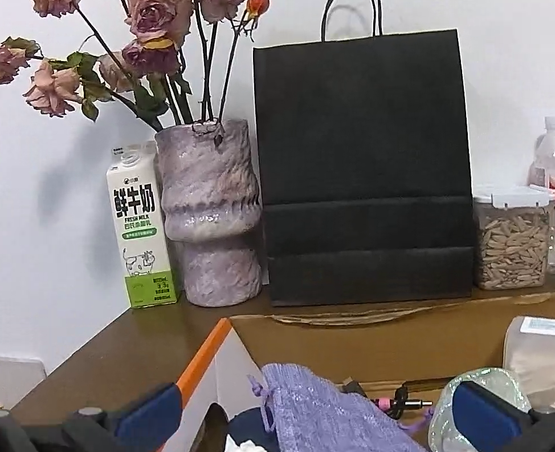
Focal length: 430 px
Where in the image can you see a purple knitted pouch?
(356, 446)
